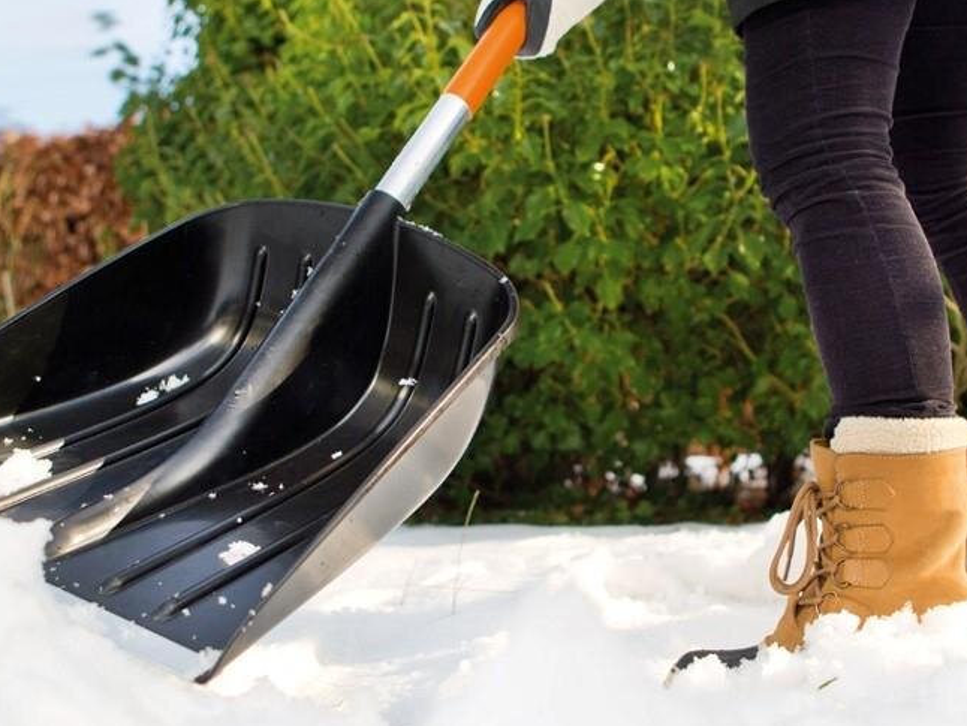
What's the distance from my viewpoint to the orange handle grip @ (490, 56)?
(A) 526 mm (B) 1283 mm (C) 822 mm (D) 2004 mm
(D) 2004 mm
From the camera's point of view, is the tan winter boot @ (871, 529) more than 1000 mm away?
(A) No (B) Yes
(B) Yes
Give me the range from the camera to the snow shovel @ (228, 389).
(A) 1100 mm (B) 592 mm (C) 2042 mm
(C) 2042 mm
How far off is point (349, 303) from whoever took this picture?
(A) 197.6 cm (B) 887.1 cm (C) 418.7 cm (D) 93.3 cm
(A) 197.6 cm
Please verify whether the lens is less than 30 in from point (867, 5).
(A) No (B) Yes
(A) No
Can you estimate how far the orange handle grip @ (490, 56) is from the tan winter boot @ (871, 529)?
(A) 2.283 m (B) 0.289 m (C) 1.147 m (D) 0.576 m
(D) 0.576 m
